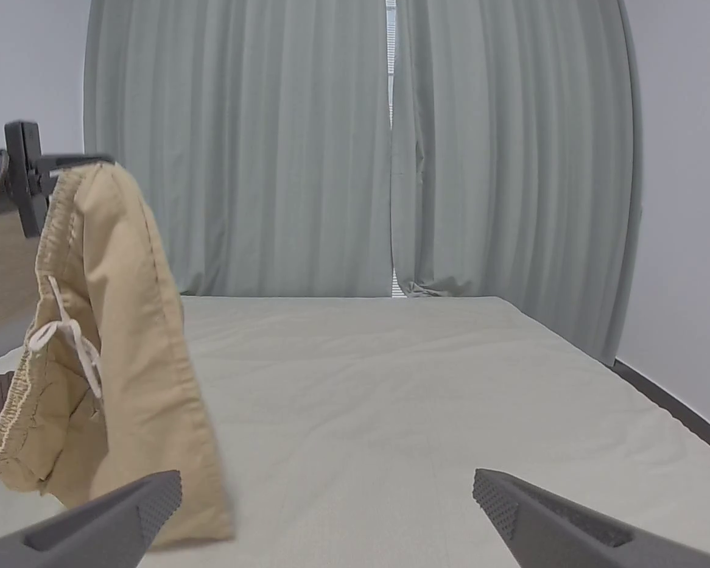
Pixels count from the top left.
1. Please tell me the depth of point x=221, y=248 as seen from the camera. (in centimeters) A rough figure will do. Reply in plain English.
The z-distance from the camera to point x=221, y=248 is 145cm.
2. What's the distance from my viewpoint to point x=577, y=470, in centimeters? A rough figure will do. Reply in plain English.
Looking through the camera, point x=577, y=470 is about 40cm away.
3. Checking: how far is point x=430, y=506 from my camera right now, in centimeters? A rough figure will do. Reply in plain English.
The distance between the lens and point x=430, y=506 is 36cm.
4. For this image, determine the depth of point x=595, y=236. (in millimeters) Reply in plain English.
The camera is separated from point x=595, y=236 by 1398mm.
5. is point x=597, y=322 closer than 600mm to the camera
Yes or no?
no
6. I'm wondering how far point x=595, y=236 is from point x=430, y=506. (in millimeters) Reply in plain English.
In the real scene, point x=430, y=506 and point x=595, y=236 are separated by 1622mm, point to point.
